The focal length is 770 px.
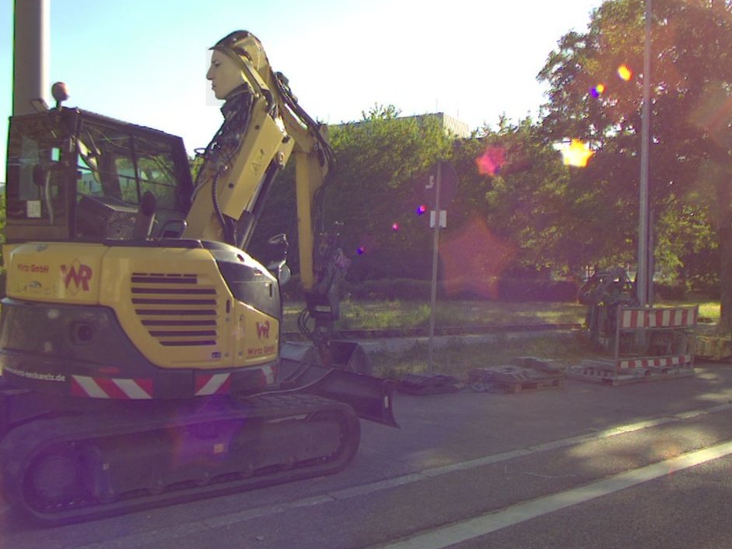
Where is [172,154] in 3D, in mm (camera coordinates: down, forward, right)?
(-966, 6341, -1625)

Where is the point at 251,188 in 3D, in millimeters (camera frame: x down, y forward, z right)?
(-706, 6514, -986)

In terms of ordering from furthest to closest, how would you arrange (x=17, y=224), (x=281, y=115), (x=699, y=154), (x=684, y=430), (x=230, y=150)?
(x=699, y=154)
(x=684, y=430)
(x=281, y=115)
(x=230, y=150)
(x=17, y=224)

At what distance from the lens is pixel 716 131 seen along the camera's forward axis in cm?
1880

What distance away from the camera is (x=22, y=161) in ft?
18.6

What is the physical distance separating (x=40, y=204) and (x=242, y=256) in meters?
1.68

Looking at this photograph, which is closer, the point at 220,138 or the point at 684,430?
the point at 220,138

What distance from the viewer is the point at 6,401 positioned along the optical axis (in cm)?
609

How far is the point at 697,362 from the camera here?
44.8 ft

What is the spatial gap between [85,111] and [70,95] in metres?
0.16

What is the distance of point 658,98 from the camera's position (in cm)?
1887

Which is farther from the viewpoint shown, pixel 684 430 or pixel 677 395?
pixel 677 395

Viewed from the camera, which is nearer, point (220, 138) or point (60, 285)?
point (60, 285)

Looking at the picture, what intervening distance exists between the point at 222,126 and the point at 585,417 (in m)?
5.34

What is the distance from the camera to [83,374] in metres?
5.05

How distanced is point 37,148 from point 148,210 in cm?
92

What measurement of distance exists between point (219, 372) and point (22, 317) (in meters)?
1.44

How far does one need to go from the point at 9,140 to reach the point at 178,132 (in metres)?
1.32

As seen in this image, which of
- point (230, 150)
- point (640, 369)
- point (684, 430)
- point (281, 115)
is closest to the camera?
point (230, 150)

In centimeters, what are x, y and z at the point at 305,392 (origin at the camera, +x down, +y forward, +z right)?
(101, 683, -56)

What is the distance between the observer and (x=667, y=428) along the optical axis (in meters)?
8.89

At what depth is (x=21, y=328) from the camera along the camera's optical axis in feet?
17.3

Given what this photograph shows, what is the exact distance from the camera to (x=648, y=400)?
34.5ft
